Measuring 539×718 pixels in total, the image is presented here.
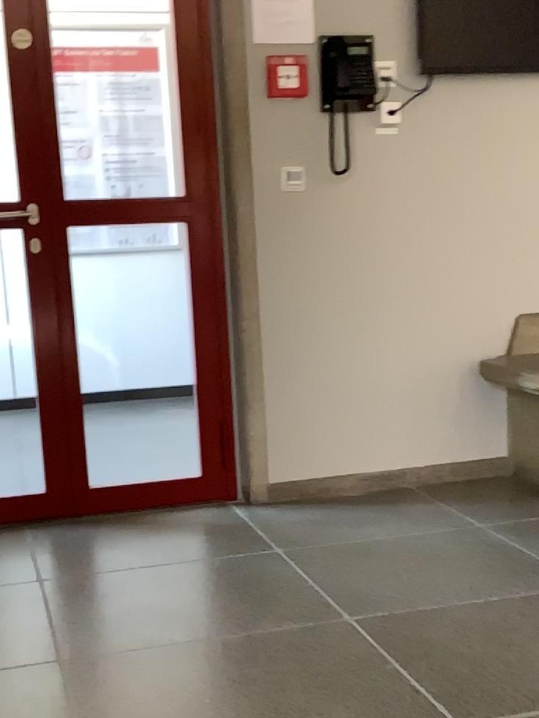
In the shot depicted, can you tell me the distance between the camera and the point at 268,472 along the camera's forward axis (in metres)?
4.23

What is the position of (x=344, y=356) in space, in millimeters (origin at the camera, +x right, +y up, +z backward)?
(275, 6, -4284)

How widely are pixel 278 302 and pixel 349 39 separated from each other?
0.95m

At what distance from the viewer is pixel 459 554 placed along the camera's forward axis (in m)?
3.42

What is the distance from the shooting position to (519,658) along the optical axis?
8.52 ft

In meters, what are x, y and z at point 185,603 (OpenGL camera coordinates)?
(-0.23, -0.65, -3.10)

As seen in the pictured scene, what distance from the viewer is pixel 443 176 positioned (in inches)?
170

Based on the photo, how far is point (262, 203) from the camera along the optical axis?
4.15 meters

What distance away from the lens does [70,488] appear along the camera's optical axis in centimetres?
406

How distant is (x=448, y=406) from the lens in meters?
4.41

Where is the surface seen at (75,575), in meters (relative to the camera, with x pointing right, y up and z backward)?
(-0.57, -0.64, -3.40)

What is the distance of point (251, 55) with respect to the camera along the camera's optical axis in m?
4.08

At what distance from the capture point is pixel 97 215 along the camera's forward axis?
13.7 ft
